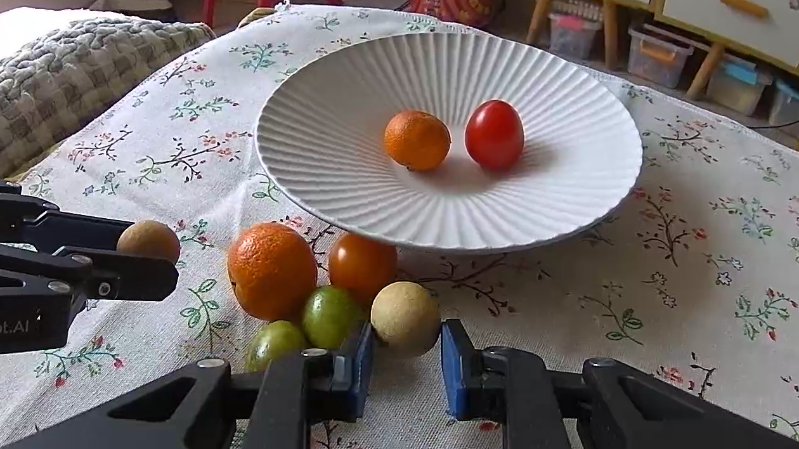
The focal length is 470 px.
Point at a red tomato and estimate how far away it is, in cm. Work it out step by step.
Pixel: (495, 137)
Edge pixels: (494, 100), (494, 169)
Size in pixels = 169 - 100 = 69 px
Real size ≈ 3.8 cm
Distance = focal length · real size / size in pixels = 470 · 3.8 / 69 = 25.9 cm
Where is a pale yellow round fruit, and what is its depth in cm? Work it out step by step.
Pixel: (403, 312)
Edge pixels: (370, 318), (440, 318)
Size in pixels = 440 - 370 = 70 px
Real size ≈ 2.0 cm
Distance = focal length · real size / size in pixels = 470 · 2.0 / 70 = 13.4 cm
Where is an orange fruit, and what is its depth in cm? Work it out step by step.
Pixel: (269, 264)
Edge pixels: (257, 224), (288, 316)
Size in pixels = √((288 - 257)² + (316 - 224)²) = 97 px
Real size ≈ 4.1 cm
Distance = focal length · real size / size in pixels = 470 · 4.1 / 97 = 19.9 cm
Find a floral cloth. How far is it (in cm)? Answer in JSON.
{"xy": [749, 278], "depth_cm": 21.1}
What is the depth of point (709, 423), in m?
0.058
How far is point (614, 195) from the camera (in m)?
0.198
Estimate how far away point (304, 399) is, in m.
0.077
